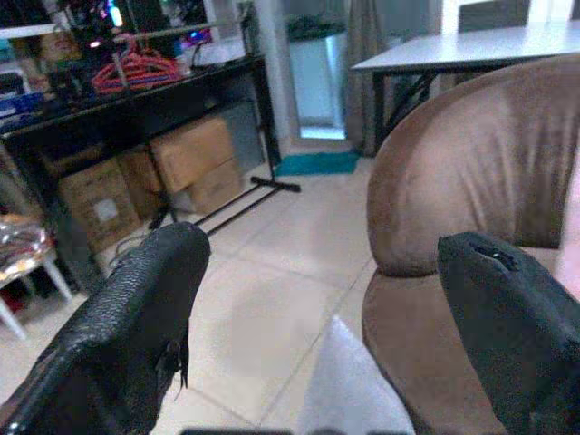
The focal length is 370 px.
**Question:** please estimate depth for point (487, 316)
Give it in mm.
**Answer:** It's about 79 millimetres away.

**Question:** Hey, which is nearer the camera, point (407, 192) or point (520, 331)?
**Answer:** Point (520, 331) is closer.

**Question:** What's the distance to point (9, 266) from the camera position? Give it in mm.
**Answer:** Somewhere near 1228 millimetres.

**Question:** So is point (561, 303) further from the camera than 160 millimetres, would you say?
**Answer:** No.

